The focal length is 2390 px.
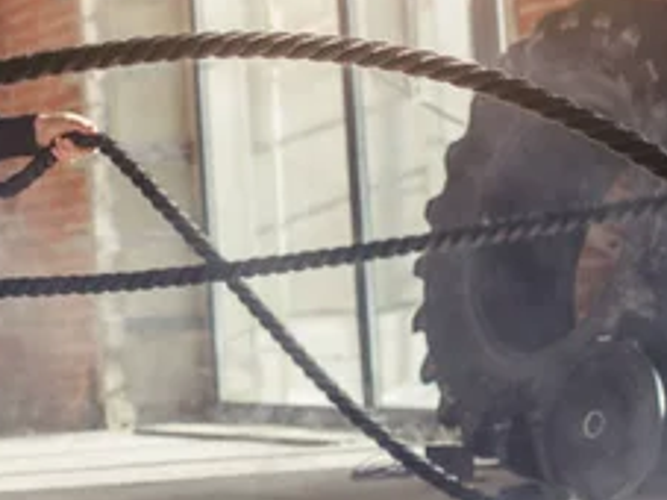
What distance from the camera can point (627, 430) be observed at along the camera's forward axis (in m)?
6.21

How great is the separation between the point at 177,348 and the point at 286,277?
1092mm

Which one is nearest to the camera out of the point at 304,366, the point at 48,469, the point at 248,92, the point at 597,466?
the point at 304,366

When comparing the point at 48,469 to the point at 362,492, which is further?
the point at 48,469

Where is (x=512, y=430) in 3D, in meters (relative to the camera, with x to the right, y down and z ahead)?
(0.48, 0.49, 6.59)

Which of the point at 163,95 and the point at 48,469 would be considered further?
the point at 163,95

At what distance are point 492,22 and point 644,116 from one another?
1513mm

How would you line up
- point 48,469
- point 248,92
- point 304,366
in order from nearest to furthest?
point 304,366
point 48,469
point 248,92

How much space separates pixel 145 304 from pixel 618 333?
5203mm

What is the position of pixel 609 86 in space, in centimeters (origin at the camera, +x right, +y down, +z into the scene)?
(75, -45, 658)

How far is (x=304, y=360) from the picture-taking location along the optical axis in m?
4.90

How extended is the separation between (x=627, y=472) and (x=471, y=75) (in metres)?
3.51

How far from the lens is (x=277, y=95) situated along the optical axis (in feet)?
34.7

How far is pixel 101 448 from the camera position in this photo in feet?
32.8

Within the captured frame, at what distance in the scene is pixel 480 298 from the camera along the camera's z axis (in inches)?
273

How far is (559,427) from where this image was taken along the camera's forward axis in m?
6.29

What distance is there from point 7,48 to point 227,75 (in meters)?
1.42

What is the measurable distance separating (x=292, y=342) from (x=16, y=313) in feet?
22.8

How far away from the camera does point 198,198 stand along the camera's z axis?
1127cm

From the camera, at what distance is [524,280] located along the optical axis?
23.2 ft

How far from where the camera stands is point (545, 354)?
6.55 meters

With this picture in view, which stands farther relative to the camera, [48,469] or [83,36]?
[83,36]

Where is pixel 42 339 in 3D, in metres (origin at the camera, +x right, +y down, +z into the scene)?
(-1.42, 0.44, 11.65)
